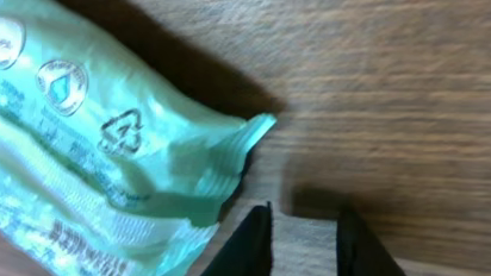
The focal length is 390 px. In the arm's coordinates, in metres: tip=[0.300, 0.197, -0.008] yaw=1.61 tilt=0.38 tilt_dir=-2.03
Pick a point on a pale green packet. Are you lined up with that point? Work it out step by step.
Pale green packet: pixel (95, 162)
Going straight down, the gripper lands at: (310, 212)
Error right in the picture: about -0.043 m
Error up in the picture: about 0.018 m
Picture right, in the arm's axes = (cos(yaw), sin(yaw)) = (cos(1.61), sin(1.61)) = (-0.039, 0.999)
Picture up, in the arm's axes = (-sin(yaw), cos(yaw)) = (-0.999, -0.039)
Move = error right * picture right + error up * picture up = -0.043 * (-0.039, 0.999) + 0.018 * (-0.999, -0.039) = (-0.016, -0.044) m
Goal = tip + move = (0.300, 0.197) + (-0.016, -0.044) = (0.284, 0.153) m
Length of the move = sqrt((-0.016)^2 + (-0.044)^2) = 0.047 m
Lined up (within 0.02 m)? 0.047 >= 0.02, so no
